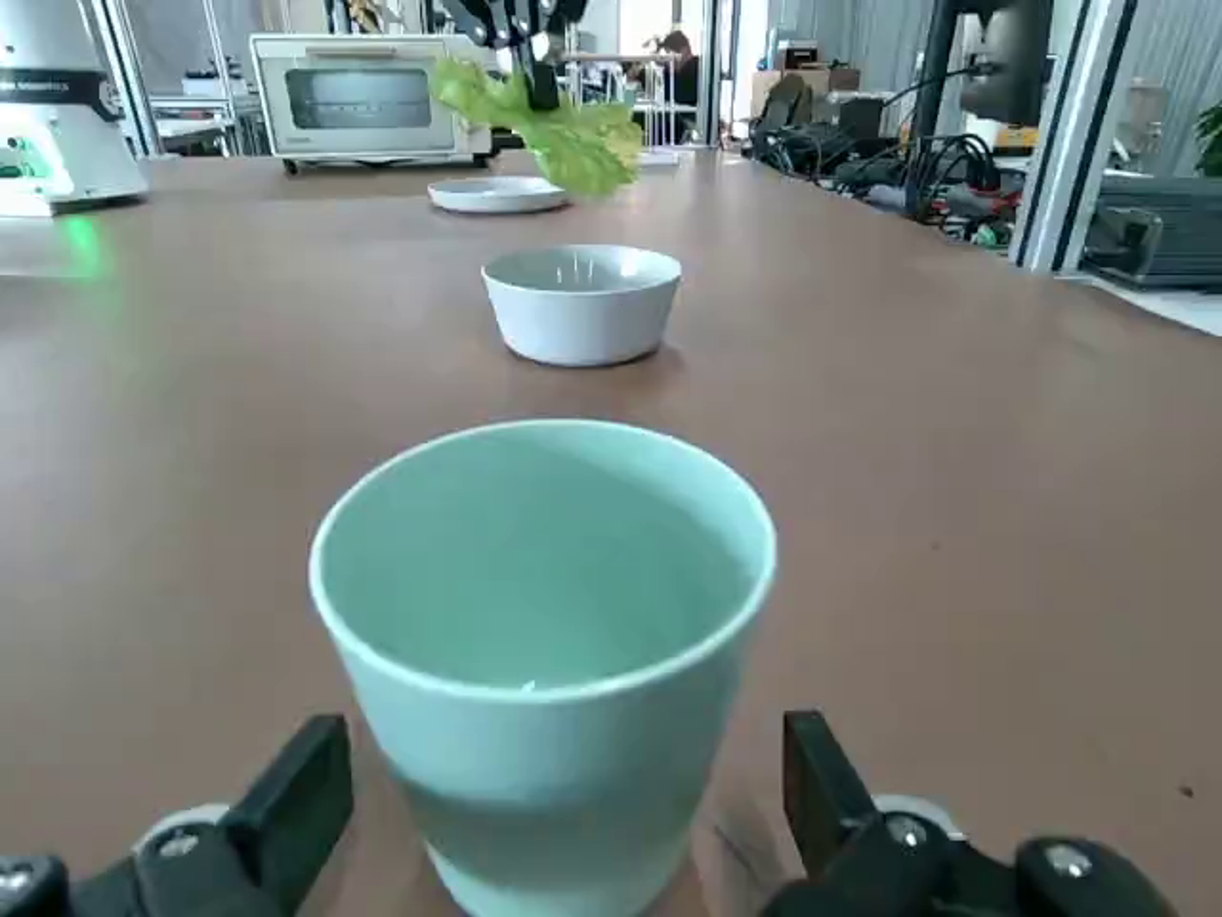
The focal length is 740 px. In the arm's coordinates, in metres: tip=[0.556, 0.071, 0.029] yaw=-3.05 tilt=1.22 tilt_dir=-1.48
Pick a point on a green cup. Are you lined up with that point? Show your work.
Green cup: at (543, 648)
Going straight down, the gripper lands at: (575, 816)
Offset right in the picture ~ -0.009 m
Offset up in the picture ~ 0.023 m
Picture right, in the arm's axes = (cos(yaw), sin(yaw)) = (cos(-3.05), sin(-3.05)) = (-0.996, -0.091)
Picture up, in the arm's axes = (-sin(yaw), cos(yaw)) = (0.091, -0.996)
Move = offset right * picture right + offset up * picture up = -0.009 * (-0.996, -0.091) + 0.023 * (0.091, -0.996) = (0.011, -0.022) m
Goal = tip + move = (0.556, 0.071) + (0.011, -0.022) = (0.567, 0.049) m
Length of the move = sqrt(0.011**2 + (-0.022)**2) = 0.025 m
Lined up (within 0.02 m)? 0.025 >= 0.02, so no
